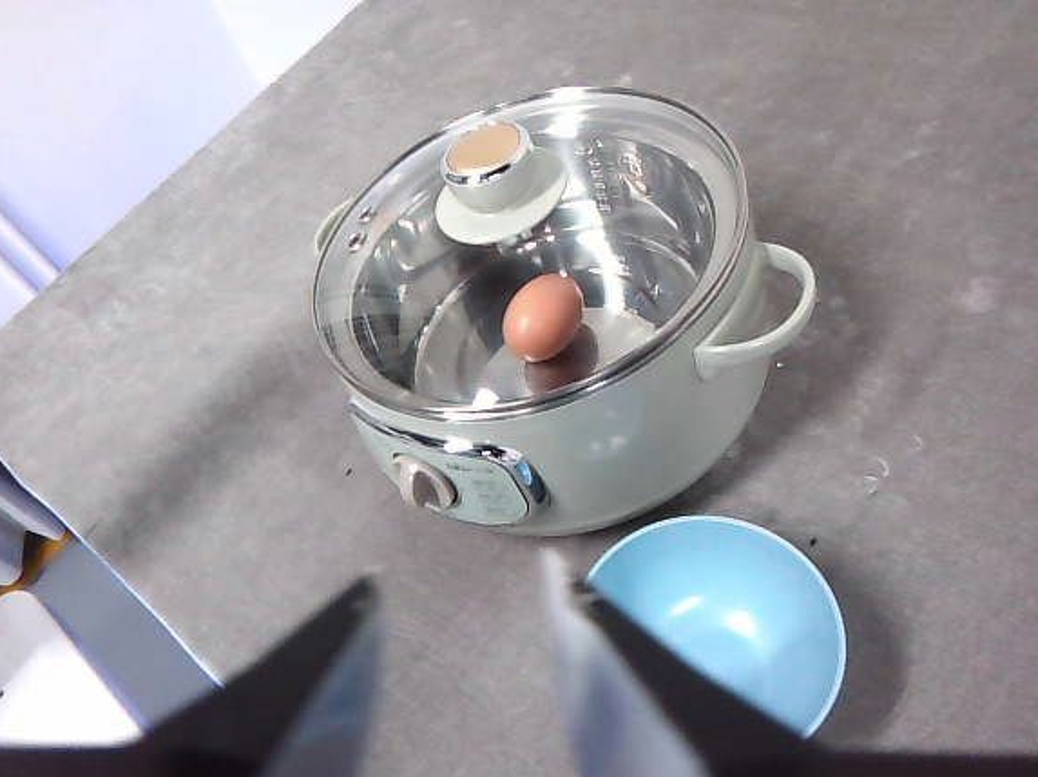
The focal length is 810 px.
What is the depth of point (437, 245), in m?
0.52
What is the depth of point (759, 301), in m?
0.40
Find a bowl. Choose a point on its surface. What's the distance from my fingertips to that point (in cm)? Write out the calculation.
Where the fingertips would meet: at (472, 589), depth ≈ 13.4 cm
Bowl: at (716, 618), depth ≈ 41.5 cm
Forward = object depth - fingertip depth = 41.5 - 13.4 = 28.1 cm
Right of the fingertips ≈ 12.4 cm
Down from the fingertips ≈ 6.9 cm
Straight-line distance = √(forward² + right² + down²) = √(28.1² + 12.4² + 6.9²) = 31.5 cm
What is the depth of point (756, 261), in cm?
39.5
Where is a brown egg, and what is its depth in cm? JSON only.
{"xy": [544, 314], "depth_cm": 47.1}
